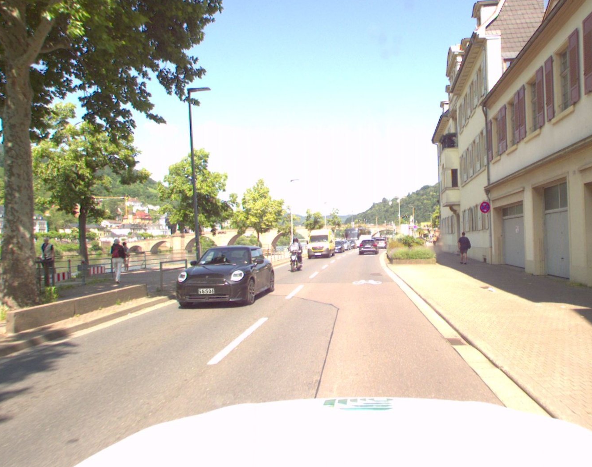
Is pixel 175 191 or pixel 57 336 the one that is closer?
pixel 57 336

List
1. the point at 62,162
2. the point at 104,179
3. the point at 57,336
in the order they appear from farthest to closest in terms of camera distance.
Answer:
the point at 104,179, the point at 62,162, the point at 57,336

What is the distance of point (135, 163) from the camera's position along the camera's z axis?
22065mm

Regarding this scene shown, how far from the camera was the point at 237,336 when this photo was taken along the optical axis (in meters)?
6.74

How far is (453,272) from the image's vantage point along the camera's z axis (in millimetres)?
17003

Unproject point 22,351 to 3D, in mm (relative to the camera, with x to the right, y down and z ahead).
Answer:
(-3864, 1671, 6800)

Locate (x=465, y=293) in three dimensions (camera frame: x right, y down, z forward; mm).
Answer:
(4432, 1536, 10733)

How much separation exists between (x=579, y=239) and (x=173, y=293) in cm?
1143

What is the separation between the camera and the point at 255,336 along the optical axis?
6910 millimetres

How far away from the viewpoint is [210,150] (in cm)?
3257

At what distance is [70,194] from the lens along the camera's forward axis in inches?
774

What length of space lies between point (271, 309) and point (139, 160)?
15288mm

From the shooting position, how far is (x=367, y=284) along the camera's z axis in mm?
14140

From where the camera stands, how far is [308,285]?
1418 cm

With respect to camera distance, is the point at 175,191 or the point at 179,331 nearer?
the point at 179,331

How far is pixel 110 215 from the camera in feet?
72.0

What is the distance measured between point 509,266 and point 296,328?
48.1 feet

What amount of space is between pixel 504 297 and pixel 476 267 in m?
9.98

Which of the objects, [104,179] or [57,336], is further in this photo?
[104,179]

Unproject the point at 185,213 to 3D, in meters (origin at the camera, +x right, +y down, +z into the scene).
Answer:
(-7.91, -1.49, 33.40)

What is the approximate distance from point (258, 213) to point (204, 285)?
33.9 m

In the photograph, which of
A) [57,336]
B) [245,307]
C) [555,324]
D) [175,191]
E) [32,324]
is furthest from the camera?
[175,191]

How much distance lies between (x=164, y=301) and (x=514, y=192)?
43.6 feet
